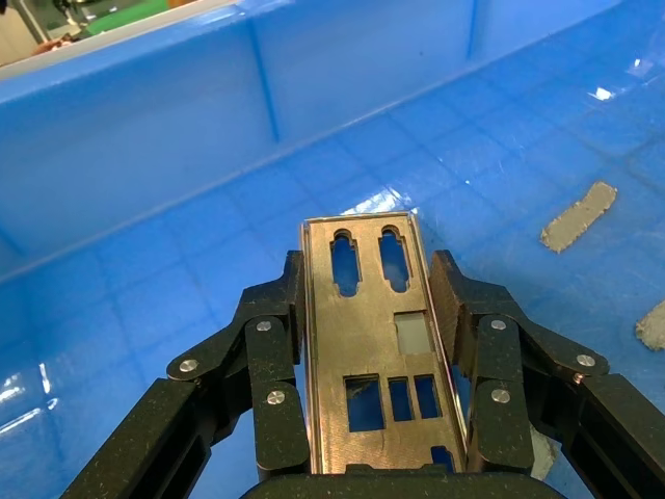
what depth is the tray floor located at (156, 300) at
[a] 8 in [b] 16 in [c] 35 in
Answer: [a]
how far away is the plate located at (369, 343) from the camera in this shot
[a] 6 in [b] 3 in
Answer: [a]
Checking: how far is the surface at (4, 255) from my camera right now?
[a] 16 in [b] 8 in
Answer: [b]
Please compare the surface at (408, 244) and the surface at (293, 185) and say which is nearer to the camera.
[a] the surface at (408, 244) [b] the surface at (293, 185)
Answer: [a]
